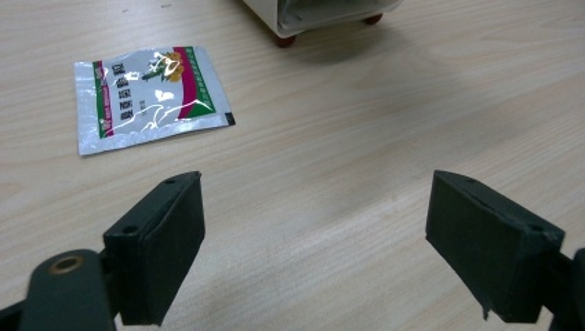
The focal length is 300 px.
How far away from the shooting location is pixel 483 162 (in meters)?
0.18

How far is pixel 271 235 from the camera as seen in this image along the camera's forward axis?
5.56 inches

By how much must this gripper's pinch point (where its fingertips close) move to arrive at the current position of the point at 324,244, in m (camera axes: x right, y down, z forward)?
(0.006, 0.030, 0.028)

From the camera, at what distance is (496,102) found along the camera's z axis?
0.22 m

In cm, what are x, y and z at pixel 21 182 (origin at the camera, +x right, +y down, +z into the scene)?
(-13.2, 0.8, 14.4)

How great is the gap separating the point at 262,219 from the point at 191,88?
95 millimetres

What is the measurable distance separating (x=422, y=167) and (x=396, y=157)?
1.6 cm

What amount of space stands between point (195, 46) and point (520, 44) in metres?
0.29

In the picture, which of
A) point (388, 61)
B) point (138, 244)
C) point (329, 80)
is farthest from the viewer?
point (388, 61)

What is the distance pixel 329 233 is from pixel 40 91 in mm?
192

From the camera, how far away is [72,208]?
0.14m

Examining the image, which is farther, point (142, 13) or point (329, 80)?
point (142, 13)

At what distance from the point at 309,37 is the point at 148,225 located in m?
0.22

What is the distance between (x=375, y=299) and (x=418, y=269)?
0.03 metres

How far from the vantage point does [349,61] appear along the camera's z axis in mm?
232

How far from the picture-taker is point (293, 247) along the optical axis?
0.14m

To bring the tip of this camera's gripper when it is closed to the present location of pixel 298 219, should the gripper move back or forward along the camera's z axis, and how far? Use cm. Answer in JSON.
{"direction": "forward", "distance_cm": 3.4}

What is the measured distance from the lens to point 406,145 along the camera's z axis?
185mm

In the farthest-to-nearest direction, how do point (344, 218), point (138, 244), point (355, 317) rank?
point (344, 218) > point (355, 317) > point (138, 244)

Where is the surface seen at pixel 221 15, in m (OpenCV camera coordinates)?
(-0.061, -0.128, 0.254)

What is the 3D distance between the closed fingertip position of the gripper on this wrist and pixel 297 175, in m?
0.05

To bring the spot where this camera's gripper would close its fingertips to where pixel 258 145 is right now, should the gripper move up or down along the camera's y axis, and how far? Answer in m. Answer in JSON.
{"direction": "up", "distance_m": 0.019}

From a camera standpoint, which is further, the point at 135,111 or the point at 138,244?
the point at 135,111

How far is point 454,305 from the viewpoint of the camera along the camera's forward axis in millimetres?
130

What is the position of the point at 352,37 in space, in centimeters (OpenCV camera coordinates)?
(5.1, -10.9, 25.4)

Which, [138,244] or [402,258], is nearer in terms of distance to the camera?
[138,244]

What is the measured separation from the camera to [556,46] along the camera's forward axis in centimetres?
28.3
